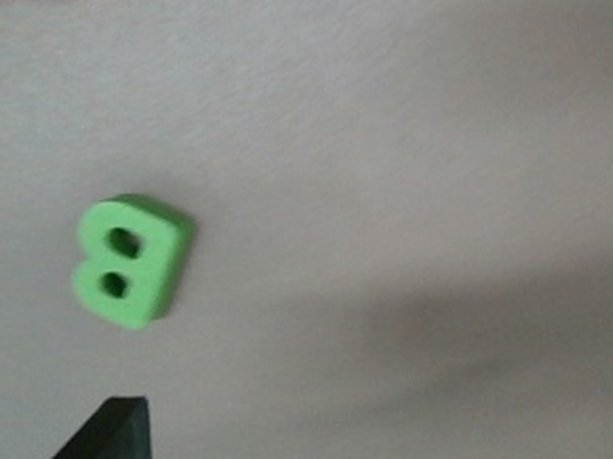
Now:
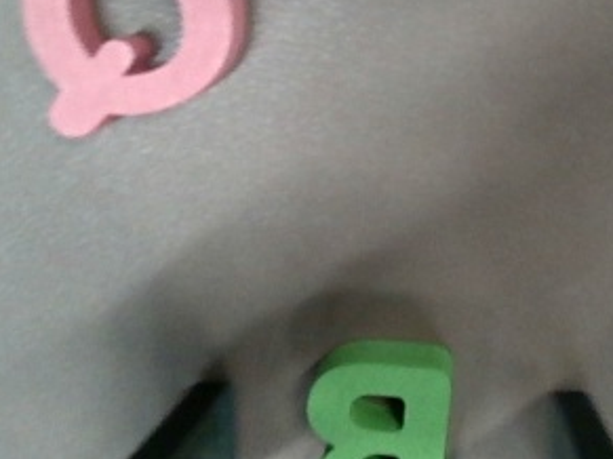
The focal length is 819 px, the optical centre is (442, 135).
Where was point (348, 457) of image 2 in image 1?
[95, 269]
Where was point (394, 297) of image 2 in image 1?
[165, 173]
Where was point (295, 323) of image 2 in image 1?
[97, 169]
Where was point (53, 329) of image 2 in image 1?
out of view
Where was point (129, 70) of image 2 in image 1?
out of view
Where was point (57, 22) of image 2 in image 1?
out of view
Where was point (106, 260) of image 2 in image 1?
out of view
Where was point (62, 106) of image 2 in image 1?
out of view
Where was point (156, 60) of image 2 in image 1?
out of view
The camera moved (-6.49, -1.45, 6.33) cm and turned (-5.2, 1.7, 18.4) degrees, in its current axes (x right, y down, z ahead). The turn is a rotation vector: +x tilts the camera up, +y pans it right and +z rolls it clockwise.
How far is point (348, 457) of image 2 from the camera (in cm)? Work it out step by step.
Same point in image 1: (95, 269)
Lens distortion: small
Corrected for the turn = (95, 269) rotated by (5.2, -1.7, -18.4) degrees = (121, 302)
Shift in x = 121 - 348 = -227 px
Pixels from centre = 121 - 442 = -321 px
Depth = (focal length * move right - pixels from centre * move ahead) / shift = (819 * (-6.49) - (-321) * 6.33) / (-227) = (-5315.31 - (-2031.93)) / (-227) = -3283.38 / (-227) = 14.5 cm
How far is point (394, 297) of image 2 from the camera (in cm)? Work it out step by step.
Same point in image 1: (165, 173)
Lens distortion: small
Corrected for the turn = (165, 173) rotated by (5.2, -1.7, -18.4) degrees = (154, 190)
Shift in x = 154 - 394 = -240 px
Pixels from centre = 154 - 442 = -288 px
Depth = (focal length * move right - pixels from centre * move ahead) / shift = (819 * (-6.49) - (-288) * 6.33) / (-240) = (-5315.31 - (-1823.04)) / (-240) = -3492.27 / (-240) = 14.6 cm
